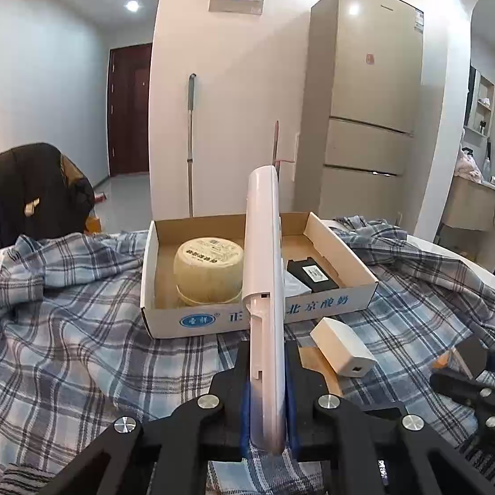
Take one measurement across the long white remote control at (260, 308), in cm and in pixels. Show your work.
Physical size ≈ 1.5 cm
Opposite edges: (246, 309), (284, 308)
Size in pixels = sqrt((284 - 246)^2 + (309 - 308)^2) = 38 px
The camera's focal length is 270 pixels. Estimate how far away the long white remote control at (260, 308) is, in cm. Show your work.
Depth = focal length * physical size / size in pixels = 270 * 1.5 / 38 = 10.7 cm
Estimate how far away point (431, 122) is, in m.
1.281
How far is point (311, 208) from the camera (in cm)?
146.9
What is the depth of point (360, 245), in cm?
38.0
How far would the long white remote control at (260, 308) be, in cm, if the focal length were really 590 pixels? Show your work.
Depth = focal length * physical size / size in pixels = 590 * 1.5 / 38 = 23.3 cm
